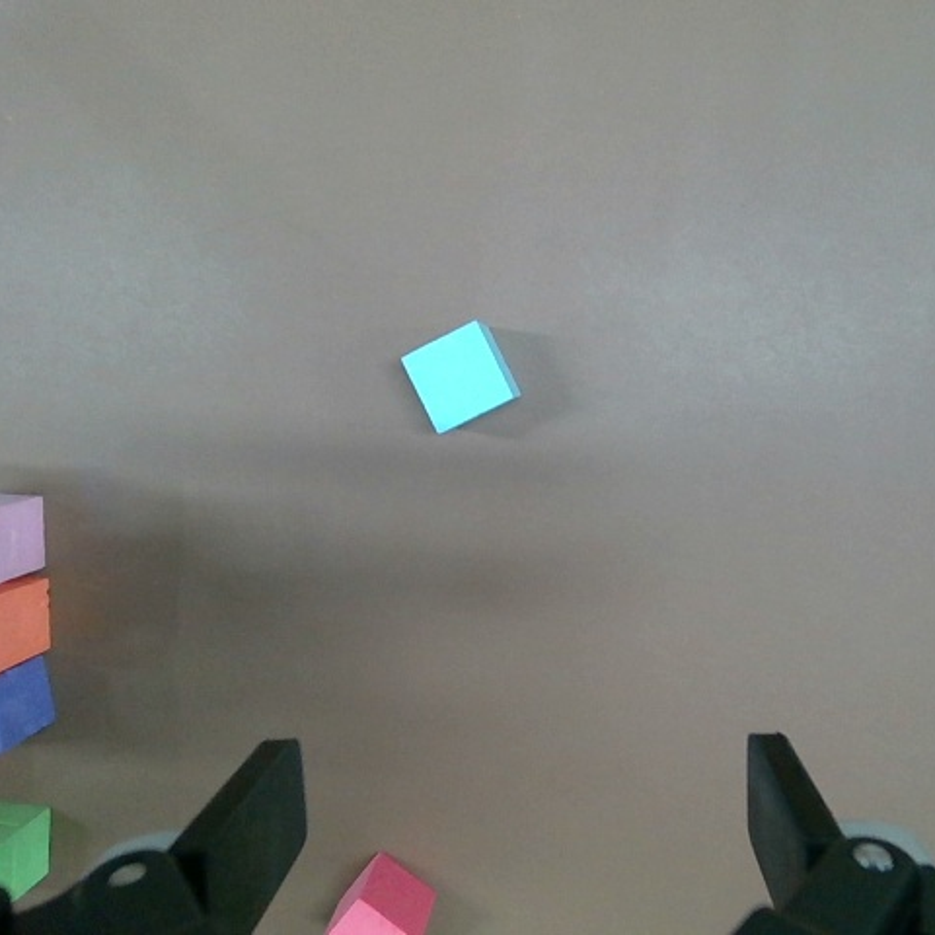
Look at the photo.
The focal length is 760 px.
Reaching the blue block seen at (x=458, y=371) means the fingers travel seven centimetres to the left, nine centimetres up and thirty-seven centimetres forward.
